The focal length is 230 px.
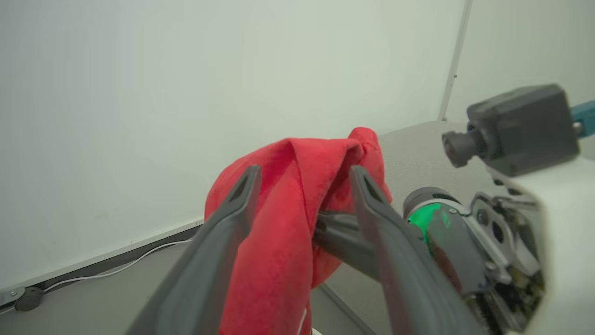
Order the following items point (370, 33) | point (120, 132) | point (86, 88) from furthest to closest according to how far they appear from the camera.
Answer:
point (370, 33) → point (120, 132) → point (86, 88)

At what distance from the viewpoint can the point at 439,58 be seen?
4.886 ft

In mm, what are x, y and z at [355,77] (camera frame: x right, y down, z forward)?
(285, -411, 1086)

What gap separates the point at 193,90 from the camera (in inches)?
26.66

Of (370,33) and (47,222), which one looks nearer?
(47,222)

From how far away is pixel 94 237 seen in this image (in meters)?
0.649

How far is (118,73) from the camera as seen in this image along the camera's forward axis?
1.816 ft

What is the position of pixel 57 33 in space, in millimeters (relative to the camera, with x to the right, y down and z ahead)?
(-528, -285, 457)

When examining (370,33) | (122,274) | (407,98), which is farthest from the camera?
(407,98)

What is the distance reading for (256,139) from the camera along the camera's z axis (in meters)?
0.876

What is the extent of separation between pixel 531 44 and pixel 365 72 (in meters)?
0.805

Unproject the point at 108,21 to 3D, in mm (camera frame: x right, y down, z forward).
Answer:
(-445, -332, 502)

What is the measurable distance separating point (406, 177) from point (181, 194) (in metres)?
0.711

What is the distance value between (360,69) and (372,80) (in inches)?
4.83

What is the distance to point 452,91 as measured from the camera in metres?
1.448

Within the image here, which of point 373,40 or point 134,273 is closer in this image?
point 134,273

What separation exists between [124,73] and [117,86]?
3.8 centimetres

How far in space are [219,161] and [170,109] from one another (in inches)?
9.28

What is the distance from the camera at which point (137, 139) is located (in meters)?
0.634

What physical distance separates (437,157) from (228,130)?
0.690 meters

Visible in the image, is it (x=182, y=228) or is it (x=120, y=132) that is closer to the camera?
(x=120, y=132)

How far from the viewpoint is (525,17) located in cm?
103.0

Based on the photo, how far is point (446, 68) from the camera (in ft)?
5.154
